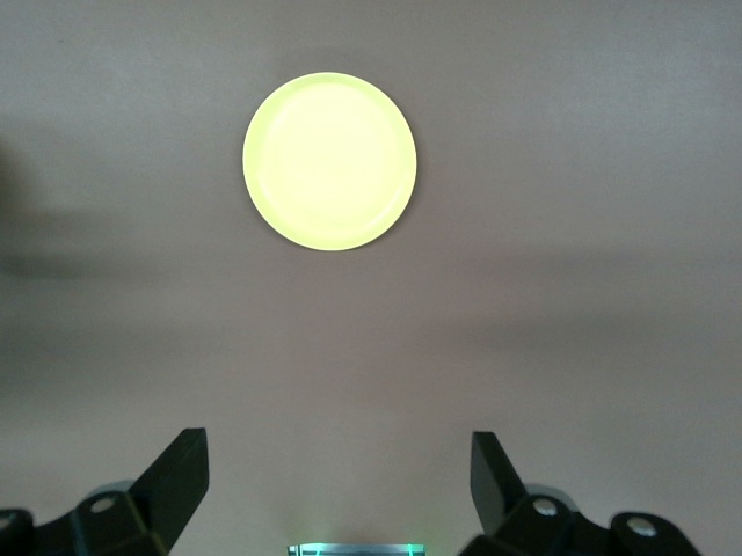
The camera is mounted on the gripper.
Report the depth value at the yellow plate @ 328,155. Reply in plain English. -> The yellow plate @ 328,155 has a depth from the camera of 490 millimeters.
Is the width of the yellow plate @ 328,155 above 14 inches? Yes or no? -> No.
